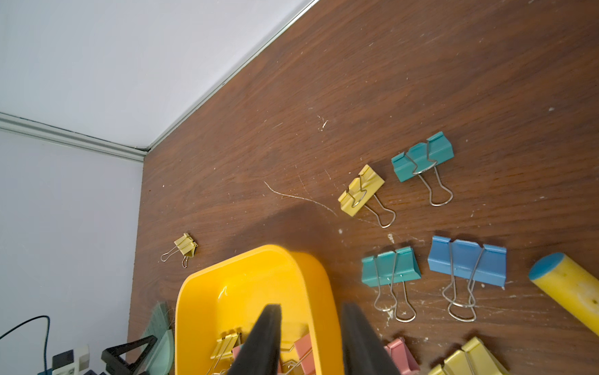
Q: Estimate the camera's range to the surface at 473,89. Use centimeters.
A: 21.5 centimeters.
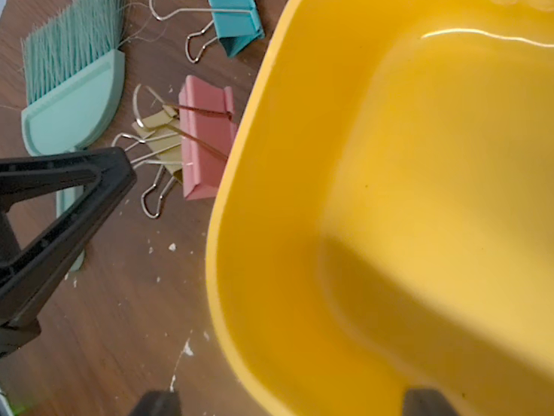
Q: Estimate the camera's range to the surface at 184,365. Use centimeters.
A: 29.4 centimeters.
